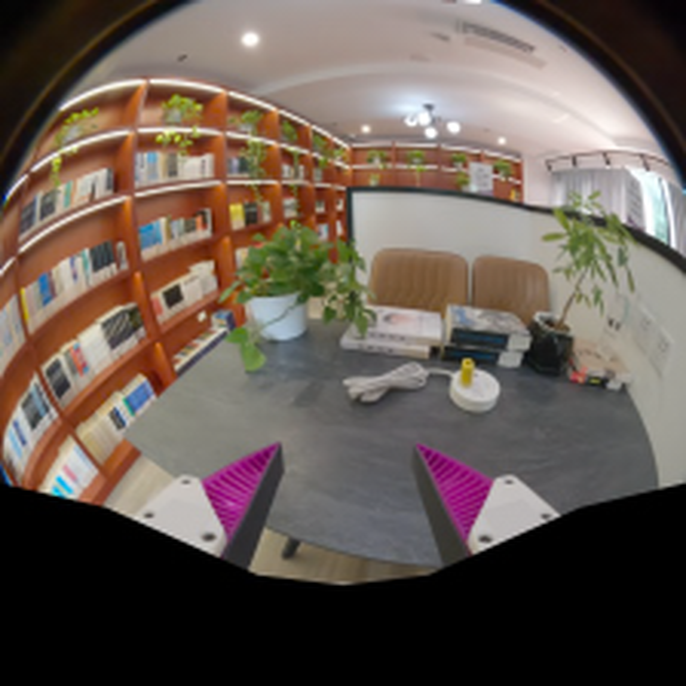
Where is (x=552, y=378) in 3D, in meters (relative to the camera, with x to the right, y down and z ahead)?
(0.501, 0.086, 0.490)

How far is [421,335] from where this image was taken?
599mm

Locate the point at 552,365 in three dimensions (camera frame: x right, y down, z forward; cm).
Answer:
(49.4, 5.6, 48.5)

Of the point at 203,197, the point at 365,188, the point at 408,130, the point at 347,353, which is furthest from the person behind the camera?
the point at 408,130

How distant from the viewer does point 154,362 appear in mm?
1464

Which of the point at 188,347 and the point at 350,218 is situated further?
the point at 188,347

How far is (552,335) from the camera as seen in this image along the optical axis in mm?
461

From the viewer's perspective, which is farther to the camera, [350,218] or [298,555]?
[350,218]

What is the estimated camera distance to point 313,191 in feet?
10.070

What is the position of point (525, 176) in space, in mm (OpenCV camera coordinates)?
(3028, -2771, 2969)

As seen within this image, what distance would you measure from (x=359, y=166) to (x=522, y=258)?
12.943 feet

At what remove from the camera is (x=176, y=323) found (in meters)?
1.499

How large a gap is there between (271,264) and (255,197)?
2245mm

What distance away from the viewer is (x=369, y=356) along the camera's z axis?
621 millimetres

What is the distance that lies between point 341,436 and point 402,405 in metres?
0.129

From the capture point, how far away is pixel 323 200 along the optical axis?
12.188 ft

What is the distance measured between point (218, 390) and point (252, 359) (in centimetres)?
10.4

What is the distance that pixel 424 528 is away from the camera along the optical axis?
0.265m

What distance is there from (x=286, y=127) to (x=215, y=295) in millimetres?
2041

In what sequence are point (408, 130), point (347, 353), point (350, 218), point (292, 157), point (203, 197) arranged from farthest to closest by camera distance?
point (408, 130) > point (292, 157) > point (203, 197) > point (350, 218) > point (347, 353)

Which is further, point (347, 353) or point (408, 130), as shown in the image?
point (408, 130)

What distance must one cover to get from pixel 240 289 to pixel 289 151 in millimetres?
2738

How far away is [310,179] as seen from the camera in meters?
2.954
